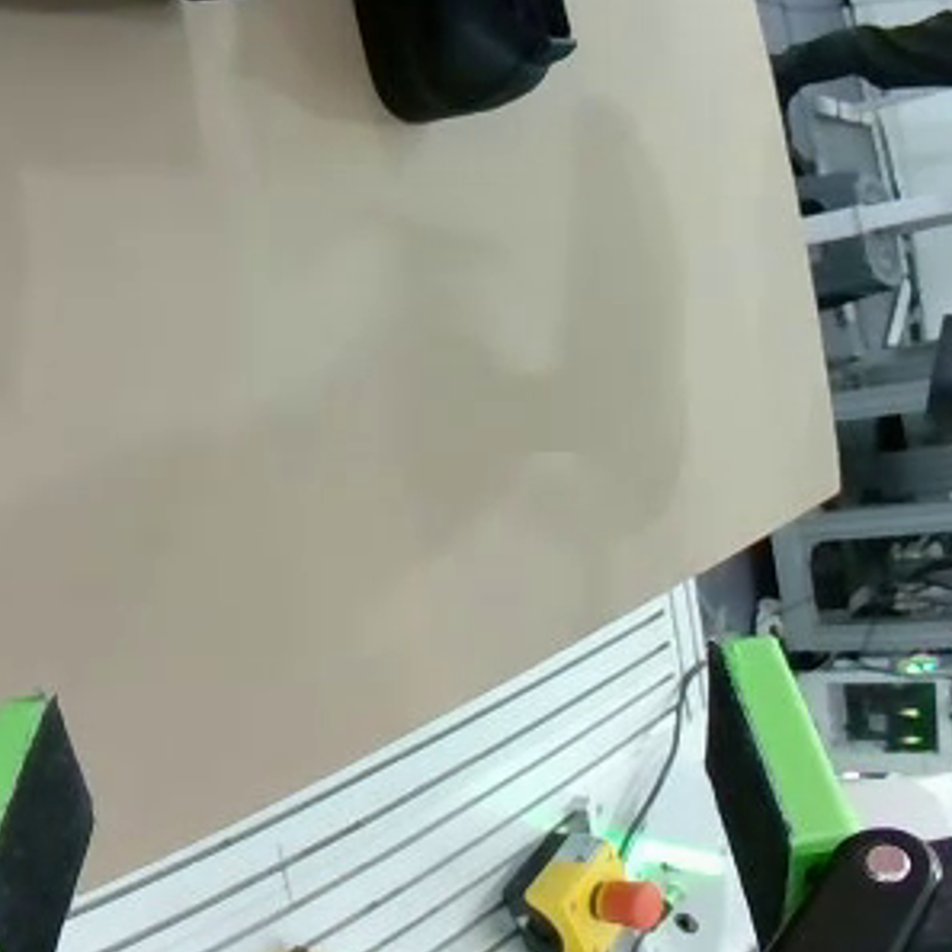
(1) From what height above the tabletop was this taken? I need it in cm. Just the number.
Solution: 40
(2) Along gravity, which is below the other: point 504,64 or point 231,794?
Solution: point 231,794
